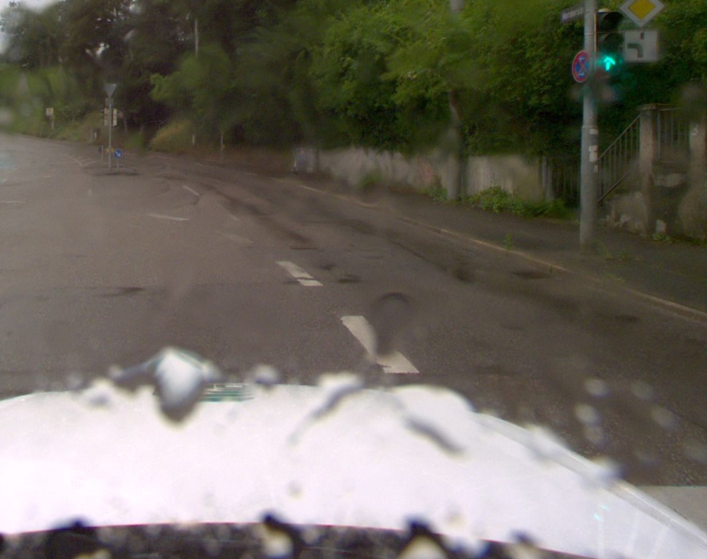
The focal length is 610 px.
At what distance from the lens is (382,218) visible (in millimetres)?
13521

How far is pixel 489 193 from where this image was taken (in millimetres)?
15180

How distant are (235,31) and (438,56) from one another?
76.5 ft

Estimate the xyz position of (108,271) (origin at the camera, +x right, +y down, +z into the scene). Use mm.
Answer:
(-3077, -18, 7349)

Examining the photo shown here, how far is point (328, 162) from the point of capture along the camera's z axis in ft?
84.3

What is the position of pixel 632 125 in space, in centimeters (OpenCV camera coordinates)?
(439, -257, 1114)

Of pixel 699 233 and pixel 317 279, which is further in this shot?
pixel 699 233

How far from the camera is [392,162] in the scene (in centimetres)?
2048

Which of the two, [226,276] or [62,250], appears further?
[62,250]

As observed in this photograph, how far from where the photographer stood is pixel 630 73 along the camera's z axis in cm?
1236

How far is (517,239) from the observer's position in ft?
34.5

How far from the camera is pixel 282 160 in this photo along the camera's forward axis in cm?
2999

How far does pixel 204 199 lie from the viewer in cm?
1676

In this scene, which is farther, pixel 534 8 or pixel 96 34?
pixel 96 34

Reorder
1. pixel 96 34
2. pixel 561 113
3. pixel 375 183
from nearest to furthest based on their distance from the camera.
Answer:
pixel 561 113 < pixel 375 183 < pixel 96 34

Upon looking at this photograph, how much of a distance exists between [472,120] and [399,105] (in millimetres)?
3889

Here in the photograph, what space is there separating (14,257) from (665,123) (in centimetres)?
1006

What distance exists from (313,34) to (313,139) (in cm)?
478

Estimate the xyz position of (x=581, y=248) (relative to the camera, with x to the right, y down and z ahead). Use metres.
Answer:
(2.93, -0.49, 9.40)

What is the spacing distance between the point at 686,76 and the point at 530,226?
3674 millimetres

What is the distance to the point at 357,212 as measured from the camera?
570 inches

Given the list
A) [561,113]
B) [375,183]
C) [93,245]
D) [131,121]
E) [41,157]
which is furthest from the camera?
[131,121]

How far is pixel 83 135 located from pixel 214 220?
166ft
